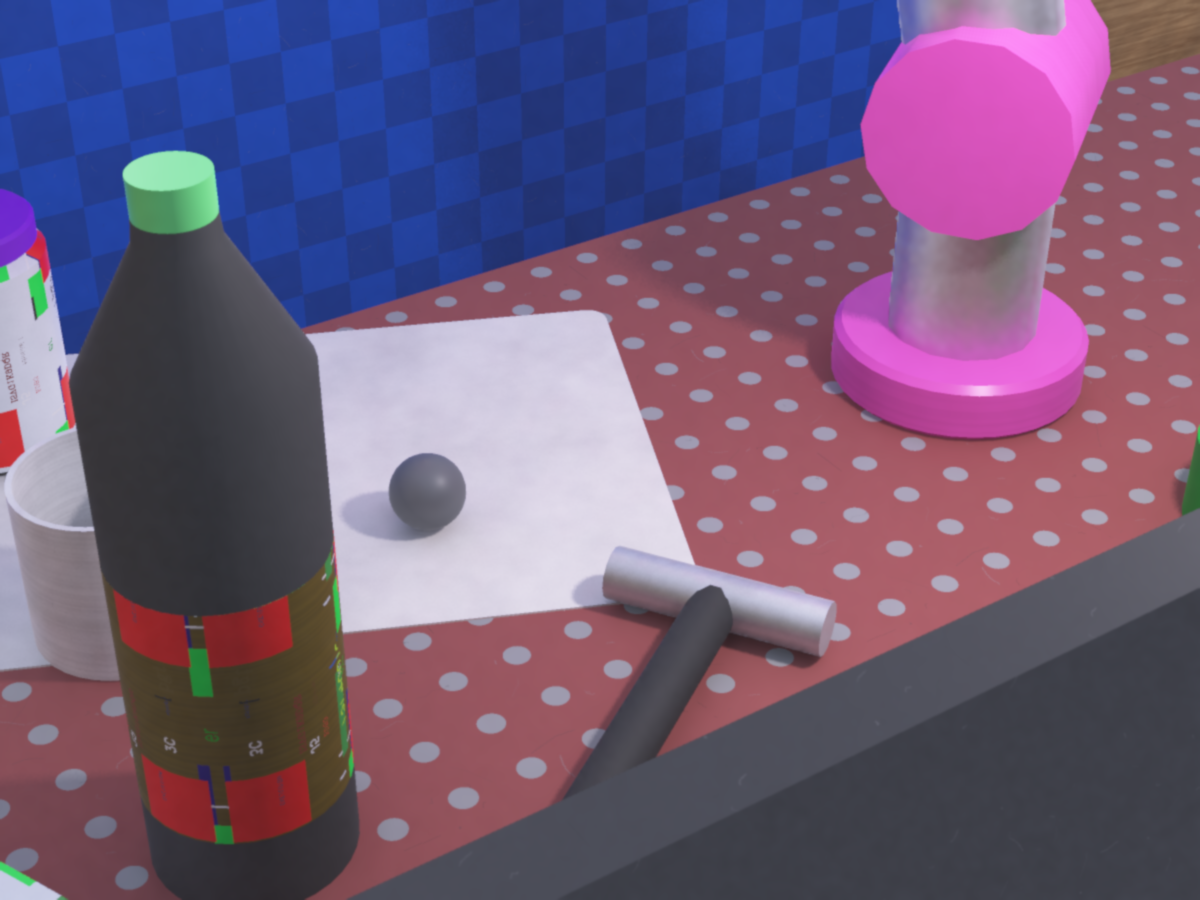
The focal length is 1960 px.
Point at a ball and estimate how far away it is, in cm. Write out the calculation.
Location: (427, 491)
Edge pixels: (388, 491), (465, 491)
Size in the image = 465 - 388 = 77 px
Physical size ≈ 3.9 cm
Distance from the camera = focal length · physical size / size in the image = 1960 · 3.9 / 77 = 99.3 cm
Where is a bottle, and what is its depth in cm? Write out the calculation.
Location: (217, 553)
Edge pixels: (95, 538), (331, 516)
Size in the image = √((331 - 95)² + (538 - 516)²) = 237 px
Physical size ≈ 8.5 cm
Distance from the camera = focal length · physical size / size in the image = 1960 · 8.5 / 237 = 70.3 cm
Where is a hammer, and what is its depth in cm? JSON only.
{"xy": [690, 645], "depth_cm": 89.7}
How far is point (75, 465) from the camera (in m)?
0.939
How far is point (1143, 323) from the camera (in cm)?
119.1
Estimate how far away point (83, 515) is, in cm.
95.6
